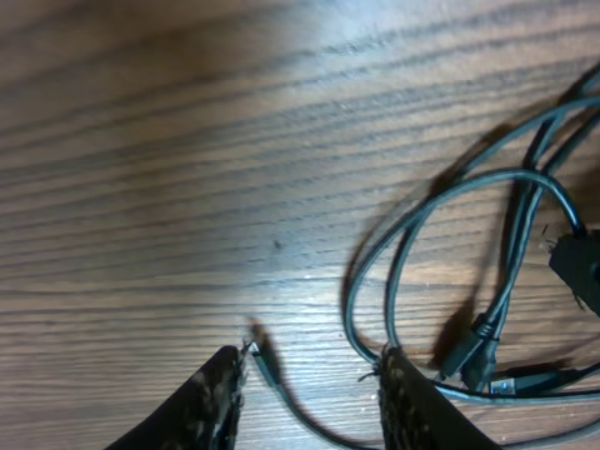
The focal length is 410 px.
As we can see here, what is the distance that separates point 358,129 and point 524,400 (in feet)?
0.600

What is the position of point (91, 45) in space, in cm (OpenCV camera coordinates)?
(-6.5, -5.6, 12.9)

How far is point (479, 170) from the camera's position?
158 mm

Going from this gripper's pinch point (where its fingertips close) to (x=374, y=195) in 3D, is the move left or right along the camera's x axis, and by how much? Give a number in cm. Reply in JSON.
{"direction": "right", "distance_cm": 2.6}

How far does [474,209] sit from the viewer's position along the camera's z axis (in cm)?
16.6

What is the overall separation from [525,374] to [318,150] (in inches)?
6.84

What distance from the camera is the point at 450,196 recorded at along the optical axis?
0.161m

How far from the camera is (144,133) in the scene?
143 millimetres

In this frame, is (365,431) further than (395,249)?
Yes

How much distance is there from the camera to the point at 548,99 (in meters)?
0.147

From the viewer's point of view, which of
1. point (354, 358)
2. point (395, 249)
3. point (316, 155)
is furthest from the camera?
point (354, 358)

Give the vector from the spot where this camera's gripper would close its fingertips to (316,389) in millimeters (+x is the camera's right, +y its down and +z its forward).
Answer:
(6, 51, 113)

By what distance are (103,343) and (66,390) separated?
36 millimetres

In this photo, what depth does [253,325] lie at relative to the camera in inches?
7.31

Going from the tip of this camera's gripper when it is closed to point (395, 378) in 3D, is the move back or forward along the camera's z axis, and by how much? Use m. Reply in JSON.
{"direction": "back", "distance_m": 0.017}

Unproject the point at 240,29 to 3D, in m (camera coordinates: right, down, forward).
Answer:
(-0.019, -0.062, 0.130)

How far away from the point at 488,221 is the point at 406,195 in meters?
0.040

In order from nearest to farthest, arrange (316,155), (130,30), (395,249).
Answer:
(130,30), (316,155), (395,249)

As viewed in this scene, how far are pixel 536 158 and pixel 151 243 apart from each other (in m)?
0.156

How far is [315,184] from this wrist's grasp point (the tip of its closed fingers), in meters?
0.079

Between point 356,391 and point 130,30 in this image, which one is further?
point 356,391

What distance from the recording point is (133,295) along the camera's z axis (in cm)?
17.3

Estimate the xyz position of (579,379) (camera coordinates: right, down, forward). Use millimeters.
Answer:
(156, 86, 218)

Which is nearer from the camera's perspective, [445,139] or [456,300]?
[445,139]

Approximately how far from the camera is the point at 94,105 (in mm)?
137

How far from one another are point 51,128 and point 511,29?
0.524 feet

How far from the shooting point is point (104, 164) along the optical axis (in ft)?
0.481
